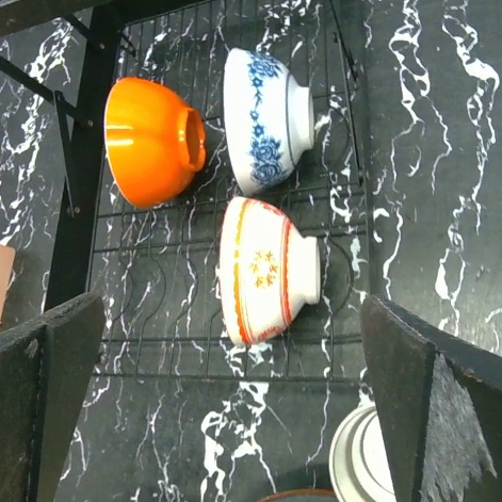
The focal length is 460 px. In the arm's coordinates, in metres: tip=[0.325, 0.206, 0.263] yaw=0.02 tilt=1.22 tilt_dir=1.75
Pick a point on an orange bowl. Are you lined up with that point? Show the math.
Orange bowl: pixel (154, 126)
Spot straight below the gripper: (364, 360)
Error right in the picture: about -0.134 m
Error up in the picture: about 0.184 m
Picture right, in the arm's axes = (cos(yaw), sin(yaw)) = (cos(0.02), sin(0.02)) = (1.000, 0.020)
Picture up, in the arm's axes = (-sin(yaw), cos(yaw)) = (-0.020, 1.000)
Move = error right * picture right + error up * picture up = -0.134 * (1.000, 0.020) + 0.184 * (-0.020, 1.000) = (-0.138, 0.181) m
New position = tip + move = (0.325, 0.206) + (-0.138, 0.181) = (0.187, 0.387) m
Length of the move = sqrt((-0.138)^2 + 0.181^2) = 0.228 m
Lined up (within 0.02 m)? 0.228 >= 0.02, so no
